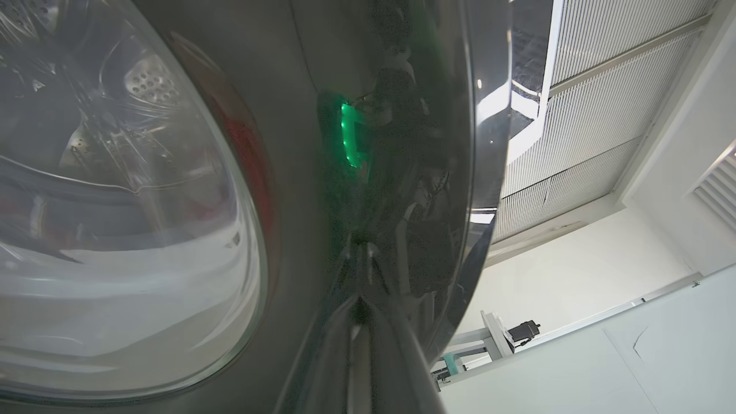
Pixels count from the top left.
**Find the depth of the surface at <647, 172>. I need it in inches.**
70.2

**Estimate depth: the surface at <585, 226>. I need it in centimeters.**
197.5

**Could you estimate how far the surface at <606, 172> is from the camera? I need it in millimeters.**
1873

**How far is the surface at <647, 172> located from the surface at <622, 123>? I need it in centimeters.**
50.2

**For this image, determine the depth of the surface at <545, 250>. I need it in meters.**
1.974

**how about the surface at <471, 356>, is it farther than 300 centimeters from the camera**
no

